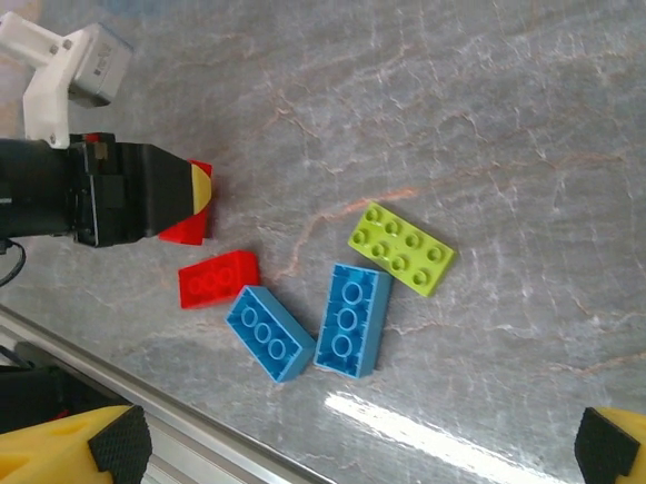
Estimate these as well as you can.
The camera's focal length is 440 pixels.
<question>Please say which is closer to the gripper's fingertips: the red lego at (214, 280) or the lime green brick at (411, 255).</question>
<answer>The lime green brick</answer>
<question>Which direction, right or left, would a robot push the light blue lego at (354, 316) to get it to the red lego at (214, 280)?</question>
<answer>Left</answer>
